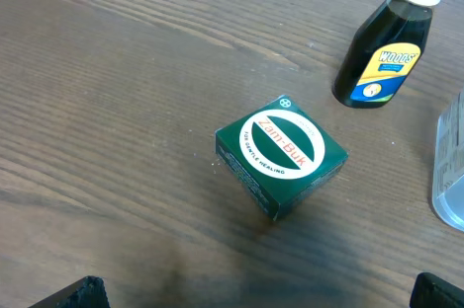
Which way, left or right, is the correct direction to pan the camera to centre the bottle @ [386, 49]? Format: JSON
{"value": "right"}

Where would you grab the bottle @ [386, 49], its right or left side, to pull it out toward the nearest side edge of the image? Format: JSON
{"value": "right"}

